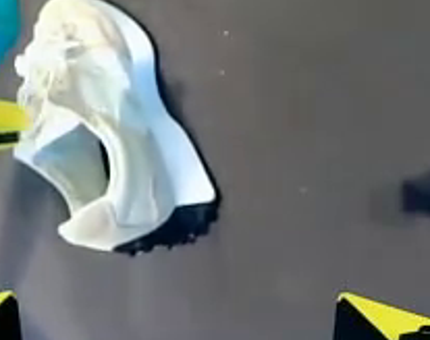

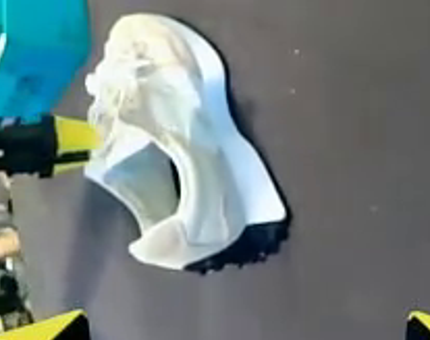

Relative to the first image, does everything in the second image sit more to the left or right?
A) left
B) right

B

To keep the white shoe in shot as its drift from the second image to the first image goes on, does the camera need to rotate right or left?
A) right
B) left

B

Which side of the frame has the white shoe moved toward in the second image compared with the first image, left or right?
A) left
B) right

B

